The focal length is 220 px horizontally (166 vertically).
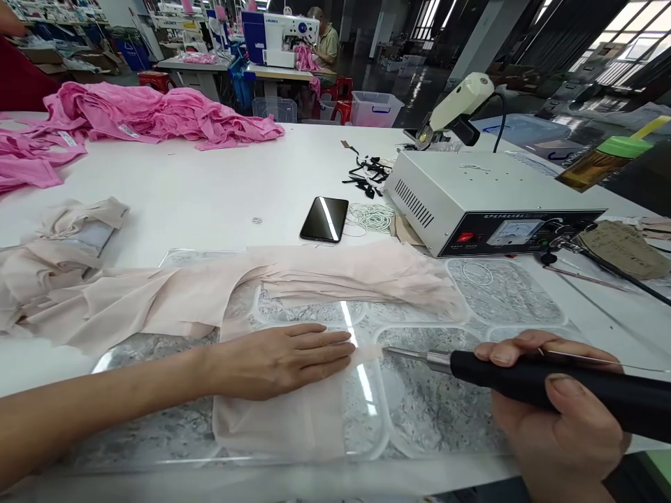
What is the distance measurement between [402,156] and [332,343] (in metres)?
0.496

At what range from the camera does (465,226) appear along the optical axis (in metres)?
0.362

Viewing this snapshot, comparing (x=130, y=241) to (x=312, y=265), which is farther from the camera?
(x=130, y=241)

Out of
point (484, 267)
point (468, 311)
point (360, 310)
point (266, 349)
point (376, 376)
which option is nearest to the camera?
point (266, 349)

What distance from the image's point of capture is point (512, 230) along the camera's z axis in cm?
39.0

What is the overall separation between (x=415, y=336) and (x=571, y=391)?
15.5 centimetres

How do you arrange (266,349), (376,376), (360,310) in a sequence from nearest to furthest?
(266,349) < (376,376) < (360,310)

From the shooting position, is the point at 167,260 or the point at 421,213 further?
the point at 421,213

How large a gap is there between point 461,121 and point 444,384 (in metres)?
0.823

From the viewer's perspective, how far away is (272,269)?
313 millimetres

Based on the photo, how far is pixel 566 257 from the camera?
48.7 cm

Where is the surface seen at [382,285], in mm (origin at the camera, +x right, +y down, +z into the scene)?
(63, 62, 307)

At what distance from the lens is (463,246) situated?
1.299 feet

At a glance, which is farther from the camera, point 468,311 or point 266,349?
point 468,311

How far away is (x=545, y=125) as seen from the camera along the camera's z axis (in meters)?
1.418

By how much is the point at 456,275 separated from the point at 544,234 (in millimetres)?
195

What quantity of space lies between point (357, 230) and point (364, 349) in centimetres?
27.6

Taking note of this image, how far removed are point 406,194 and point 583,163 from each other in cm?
45.5

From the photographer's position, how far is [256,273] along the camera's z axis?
0.308 metres

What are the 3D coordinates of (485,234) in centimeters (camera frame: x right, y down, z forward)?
(24.5, -3.8, 38.4)

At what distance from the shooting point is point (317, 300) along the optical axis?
302 mm

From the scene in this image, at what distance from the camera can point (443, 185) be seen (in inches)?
15.20

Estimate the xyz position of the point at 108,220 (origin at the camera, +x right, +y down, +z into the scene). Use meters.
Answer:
(-0.378, -0.069, 0.336)
